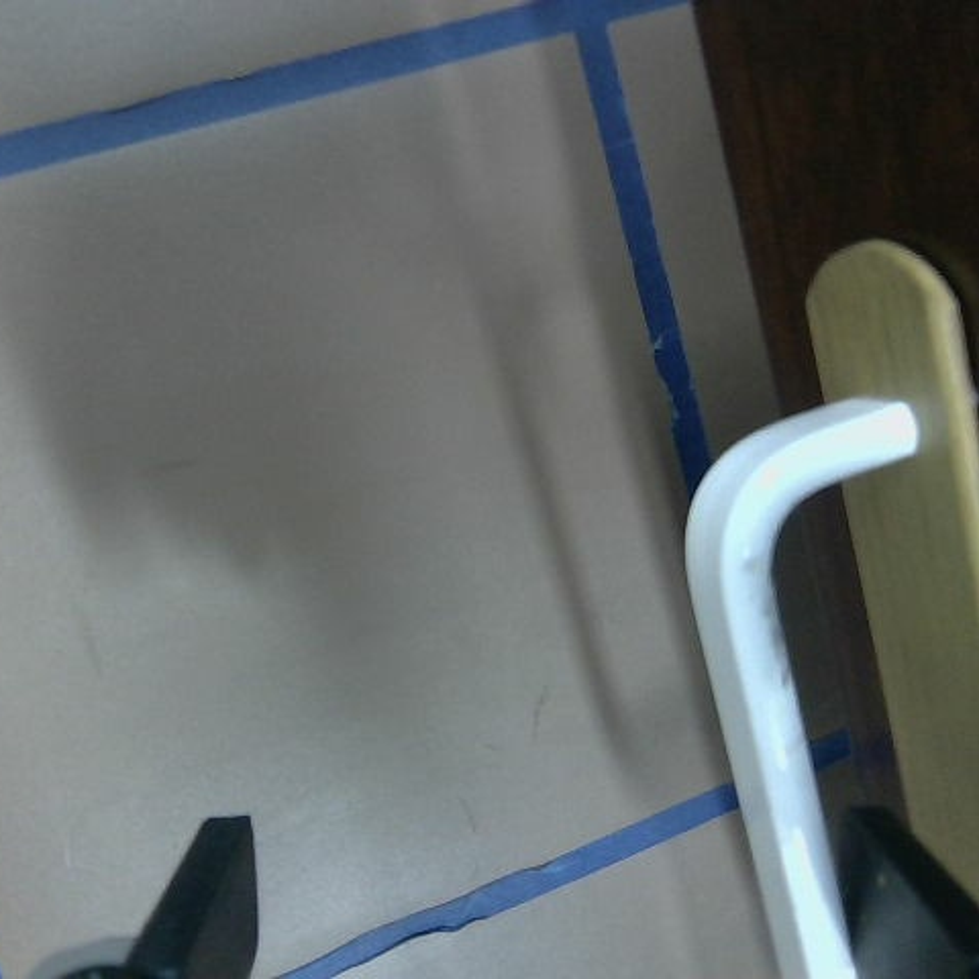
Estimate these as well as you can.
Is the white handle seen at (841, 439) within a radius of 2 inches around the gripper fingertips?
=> nope
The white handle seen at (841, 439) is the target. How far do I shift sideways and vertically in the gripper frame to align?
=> 2.1 inches right and 2.6 inches up
